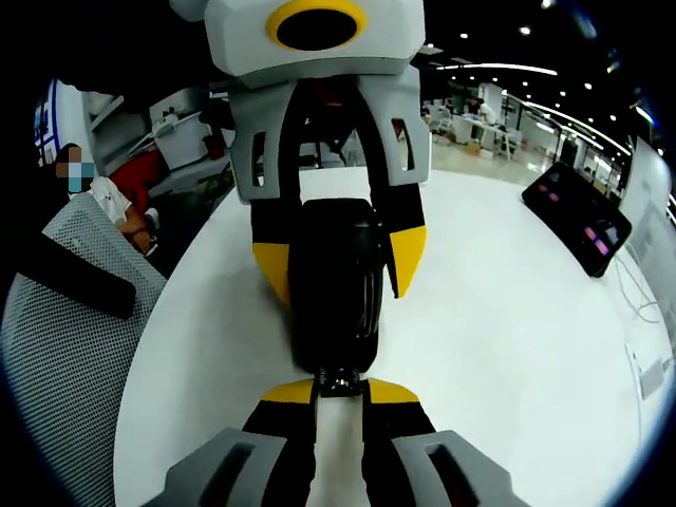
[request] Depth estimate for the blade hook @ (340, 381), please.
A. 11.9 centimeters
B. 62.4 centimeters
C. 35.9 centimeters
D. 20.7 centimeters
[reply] A
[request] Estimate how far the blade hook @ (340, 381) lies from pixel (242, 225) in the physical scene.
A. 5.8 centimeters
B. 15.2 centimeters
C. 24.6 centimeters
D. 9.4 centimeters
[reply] C
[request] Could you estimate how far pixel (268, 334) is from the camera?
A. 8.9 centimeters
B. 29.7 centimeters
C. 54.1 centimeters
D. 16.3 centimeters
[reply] D
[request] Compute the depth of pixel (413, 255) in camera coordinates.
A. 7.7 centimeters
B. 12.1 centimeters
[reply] B
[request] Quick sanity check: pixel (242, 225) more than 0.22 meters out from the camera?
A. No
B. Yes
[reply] B
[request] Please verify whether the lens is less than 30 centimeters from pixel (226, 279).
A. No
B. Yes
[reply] B
